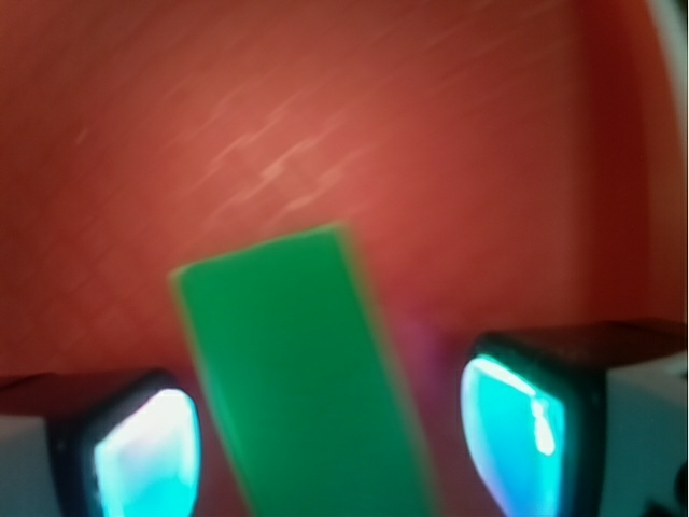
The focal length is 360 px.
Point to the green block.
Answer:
(307,377)

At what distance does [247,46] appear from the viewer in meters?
0.080
